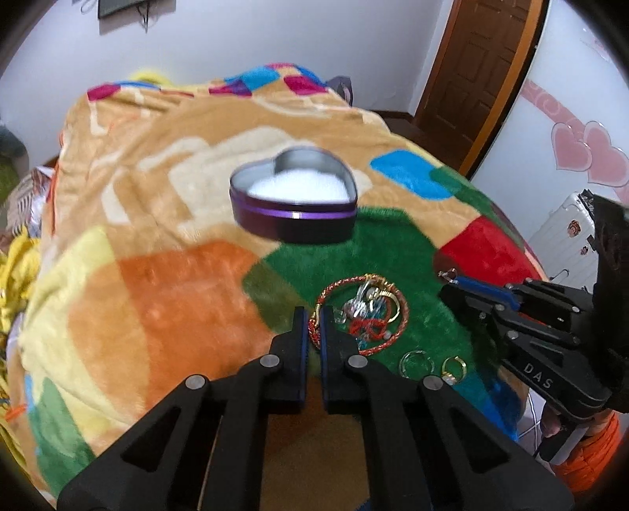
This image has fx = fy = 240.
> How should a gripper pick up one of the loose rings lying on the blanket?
Close the fingertips gently on the ring's band from above, taking care not to pinch the fabric beneath it.
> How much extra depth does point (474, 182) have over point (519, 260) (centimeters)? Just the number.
82.0
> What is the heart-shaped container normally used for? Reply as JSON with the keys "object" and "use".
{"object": "heart-shaped container", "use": "holding small items such as jewelry or gifts"}
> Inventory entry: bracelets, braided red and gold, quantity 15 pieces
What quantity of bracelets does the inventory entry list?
The entry lists 15 pieces.
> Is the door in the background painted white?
No, the door is dark brown.
